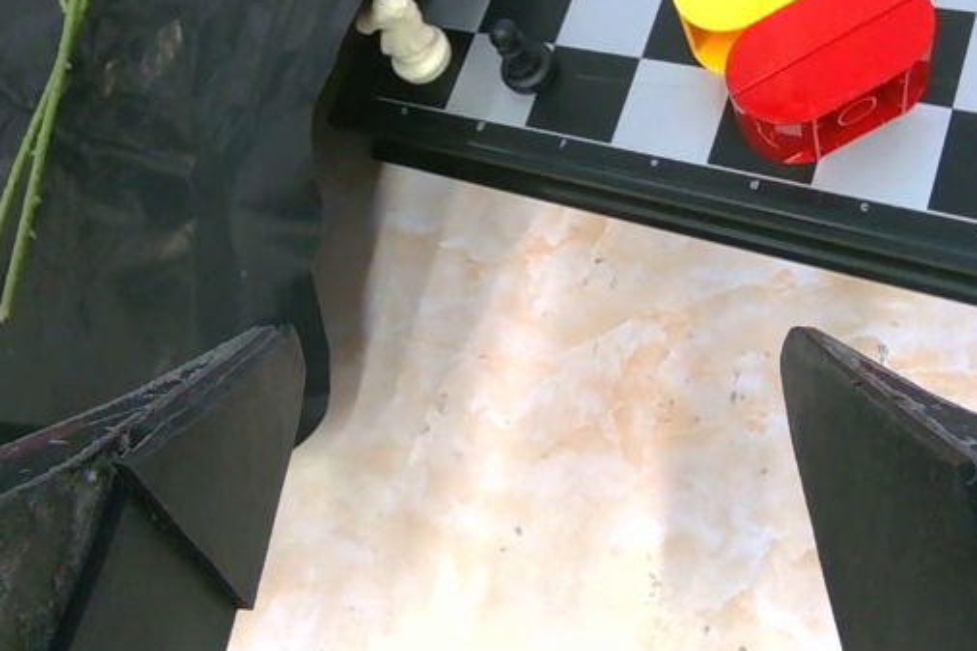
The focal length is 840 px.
If I nudge the black pawn away from the red block at x=831, y=58, which way does it travel in the photo, right or left?
=> Left.
After a left-right flip of the image, is the red block at x=831, y=58 to the left or right of the white knight?
=> Left.
